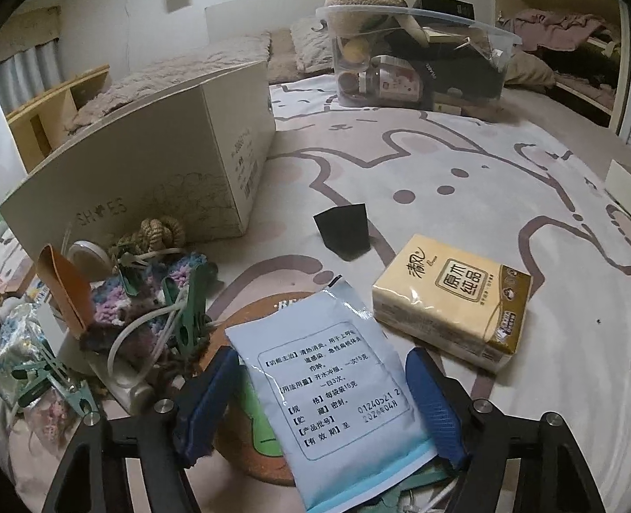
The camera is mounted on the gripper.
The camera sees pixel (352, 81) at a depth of 44 centimetres.
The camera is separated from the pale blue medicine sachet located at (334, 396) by 9 centimetres.
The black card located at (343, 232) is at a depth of 17 centimetres.
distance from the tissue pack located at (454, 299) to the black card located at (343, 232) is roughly 8 centimetres
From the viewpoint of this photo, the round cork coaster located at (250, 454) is 9 centimetres away.
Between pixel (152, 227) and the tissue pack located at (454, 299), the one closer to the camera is the tissue pack located at (454, 299).
